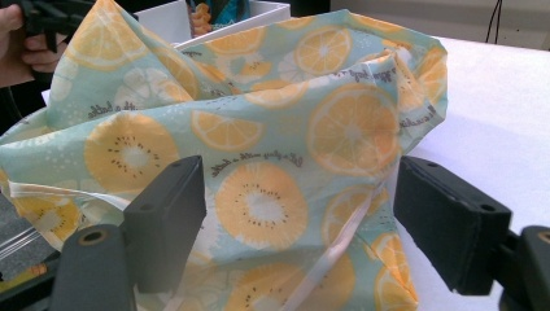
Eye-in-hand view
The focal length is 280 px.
Give an estimate of the distance between pixel 191,119 and pixel 228,226. (in m) Tell me briefly.
Roughly 0.06 m in a straight line.

Given 0.1 m, is the orange-and-kiwi print cloth bag seen at 273,130 nearer the camera than that? Yes or no?
No.

